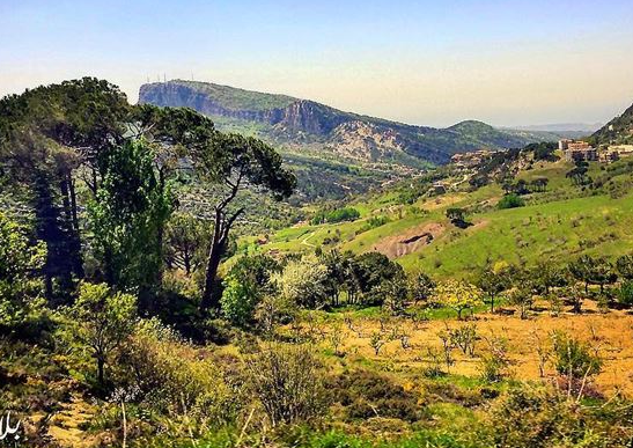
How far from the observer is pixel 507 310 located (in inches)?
2056

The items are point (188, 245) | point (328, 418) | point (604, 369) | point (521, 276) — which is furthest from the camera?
point (521, 276)

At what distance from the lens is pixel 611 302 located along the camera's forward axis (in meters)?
51.7

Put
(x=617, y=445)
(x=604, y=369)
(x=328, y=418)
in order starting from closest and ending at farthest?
(x=617, y=445) → (x=328, y=418) → (x=604, y=369)

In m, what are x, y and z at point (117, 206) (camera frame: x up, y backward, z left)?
(1.15, -30.76, 12.63)

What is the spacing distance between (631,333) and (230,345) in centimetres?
3227

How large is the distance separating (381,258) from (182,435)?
63.5 metres

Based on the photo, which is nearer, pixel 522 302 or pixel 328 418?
pixel 328 418

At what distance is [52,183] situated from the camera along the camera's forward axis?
33.8 m

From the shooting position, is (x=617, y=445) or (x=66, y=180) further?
(x=66, y=180)

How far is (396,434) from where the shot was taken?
31.9 ft

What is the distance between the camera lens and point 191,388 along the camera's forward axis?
15238mm

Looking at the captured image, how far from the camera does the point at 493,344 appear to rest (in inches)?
1492

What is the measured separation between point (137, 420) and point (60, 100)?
28.2m

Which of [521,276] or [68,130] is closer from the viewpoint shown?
[68,130]

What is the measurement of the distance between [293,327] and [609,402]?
36.1 metres

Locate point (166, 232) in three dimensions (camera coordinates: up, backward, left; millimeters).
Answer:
(-694, -46290, 14338)

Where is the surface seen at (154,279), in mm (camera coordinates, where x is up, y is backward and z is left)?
(-3692, -33017, 10938)

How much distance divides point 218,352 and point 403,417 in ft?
45.2

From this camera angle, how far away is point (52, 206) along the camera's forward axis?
33359 millimetres

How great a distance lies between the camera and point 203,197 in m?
35.6

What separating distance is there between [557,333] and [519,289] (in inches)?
931

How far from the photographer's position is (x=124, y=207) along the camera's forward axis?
30.9 metres
